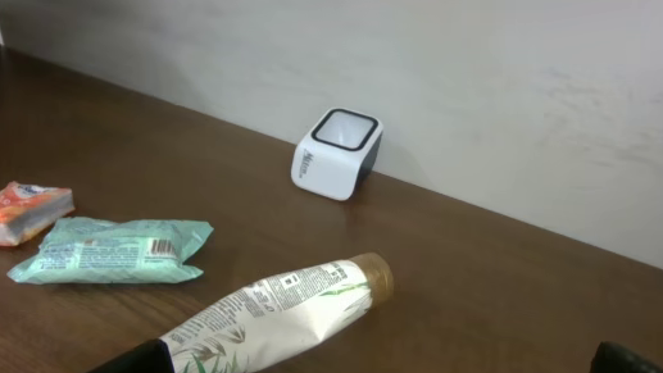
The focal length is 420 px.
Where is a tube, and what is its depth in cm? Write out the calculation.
Location: (290, 310)
Endpoints: (262, 279), (292, 356)
Span in the image = √((292 - 262)² + (356 - 279)²) = 83 px
Actual span ≈ 6.1 cm
Depth = focal length × actual span / span in the image = 420 × 6.1 / 83 = 30.9 cm
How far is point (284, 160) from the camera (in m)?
0.633
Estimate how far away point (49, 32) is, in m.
0.807
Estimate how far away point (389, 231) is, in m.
0.512
